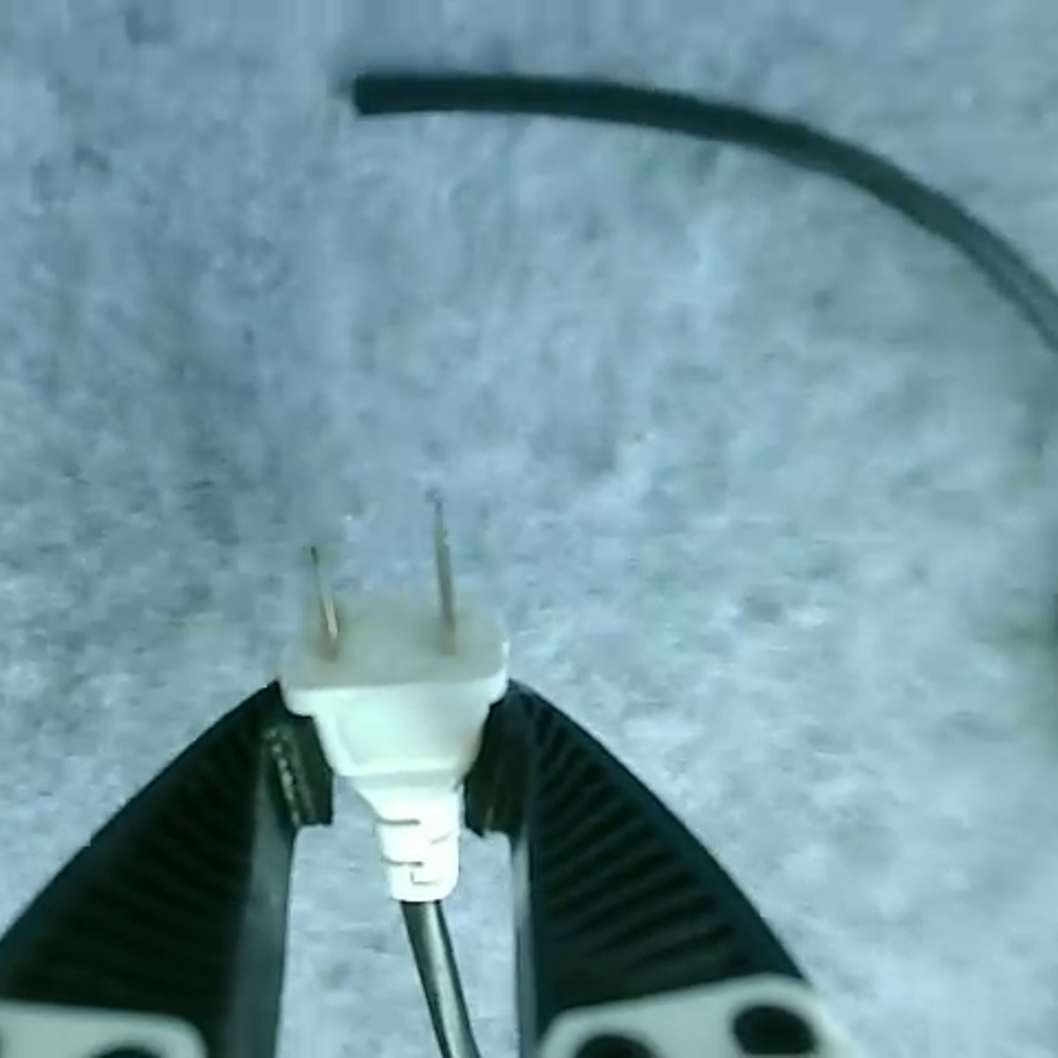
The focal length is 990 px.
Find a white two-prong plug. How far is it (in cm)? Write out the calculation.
Position in the image: (395, 677)
Edges: (325, 751), (505, 658)
Size in the image = √((505 - 325)² + (751 - 658)²) = 203 px
Real size ≈ 2.3 cm
Distance from the camera = focal length × real size / size in the image = 990 × 2.3 / 203 = 11.2 cm
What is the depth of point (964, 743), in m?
0.154
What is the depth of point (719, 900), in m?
0.088
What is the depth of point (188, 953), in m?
0.082
